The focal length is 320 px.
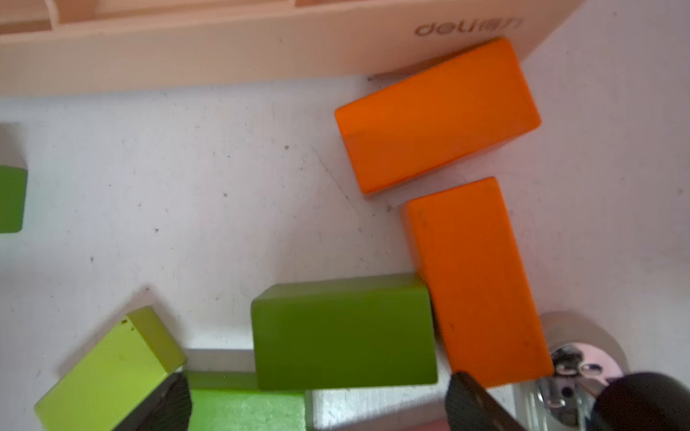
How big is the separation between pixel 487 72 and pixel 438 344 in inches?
3.54

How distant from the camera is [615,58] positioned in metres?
0.13

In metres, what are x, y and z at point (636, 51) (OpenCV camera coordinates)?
(0.113, -0.060, 0.132)

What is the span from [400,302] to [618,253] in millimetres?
91

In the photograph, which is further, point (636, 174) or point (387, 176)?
point (636, 174)

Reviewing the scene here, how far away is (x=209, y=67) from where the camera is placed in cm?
11.9

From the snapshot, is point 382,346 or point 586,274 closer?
point 382,346

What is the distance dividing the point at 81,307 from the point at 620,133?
0.24m

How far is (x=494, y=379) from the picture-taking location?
0.11 meters

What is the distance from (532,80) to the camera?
13.4cm

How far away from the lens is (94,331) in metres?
0.14

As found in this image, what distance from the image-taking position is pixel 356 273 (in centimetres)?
13.7

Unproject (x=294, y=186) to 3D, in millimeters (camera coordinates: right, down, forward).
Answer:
(-23, -12, 139)

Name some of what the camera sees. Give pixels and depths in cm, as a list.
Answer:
- upright orange block (476, 283): 10.7 cm
- darker green block (343, 330): 11.0 cm

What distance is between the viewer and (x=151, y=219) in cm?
14.2

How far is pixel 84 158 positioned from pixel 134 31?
8.3cm

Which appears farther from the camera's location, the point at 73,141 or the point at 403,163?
the point at 73,141

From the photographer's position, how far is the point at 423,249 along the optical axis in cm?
10.9
